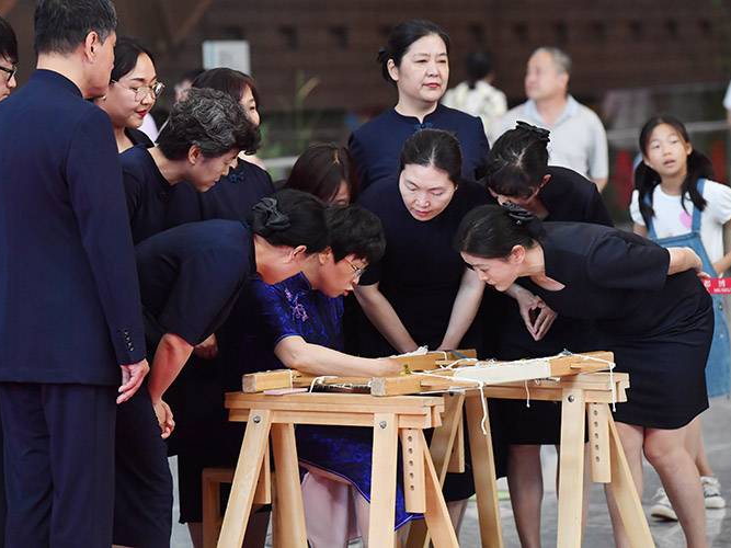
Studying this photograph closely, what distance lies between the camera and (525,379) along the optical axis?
20.8ft

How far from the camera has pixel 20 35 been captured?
12.5 metres

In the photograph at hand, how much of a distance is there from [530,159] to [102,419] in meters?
1.84

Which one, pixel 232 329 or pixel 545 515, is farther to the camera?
pixel 545 515

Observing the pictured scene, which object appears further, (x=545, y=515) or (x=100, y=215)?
(x=545, y=515)

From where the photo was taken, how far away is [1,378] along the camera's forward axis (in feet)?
18.3

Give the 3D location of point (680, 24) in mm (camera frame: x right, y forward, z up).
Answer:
(2498, 22403, 1980)

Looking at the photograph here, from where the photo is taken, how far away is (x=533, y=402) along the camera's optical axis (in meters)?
7.46

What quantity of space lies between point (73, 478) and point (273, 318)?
119cm

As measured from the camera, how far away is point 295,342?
261 inches

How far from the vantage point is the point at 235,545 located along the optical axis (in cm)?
635

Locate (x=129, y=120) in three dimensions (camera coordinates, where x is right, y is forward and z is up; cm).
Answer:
(-61, 732, 40)

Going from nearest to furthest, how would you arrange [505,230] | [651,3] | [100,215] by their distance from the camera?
[100,215] → [505,230] → [651,3]

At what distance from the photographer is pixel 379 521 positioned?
615cm

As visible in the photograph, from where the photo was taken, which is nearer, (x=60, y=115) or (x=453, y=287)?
(x=60, y=115)

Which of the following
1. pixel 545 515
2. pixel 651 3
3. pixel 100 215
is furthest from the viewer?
pixel 651 3

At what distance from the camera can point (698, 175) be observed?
30.2 ft

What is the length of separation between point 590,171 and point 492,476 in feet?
17.2

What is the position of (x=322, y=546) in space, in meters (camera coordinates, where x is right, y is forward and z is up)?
(-0.11, 7.03, -0.68)

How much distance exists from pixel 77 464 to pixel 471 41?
1468 centimetres

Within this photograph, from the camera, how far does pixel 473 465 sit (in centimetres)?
722

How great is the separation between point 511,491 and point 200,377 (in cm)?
120

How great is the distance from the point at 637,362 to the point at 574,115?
5.09 m
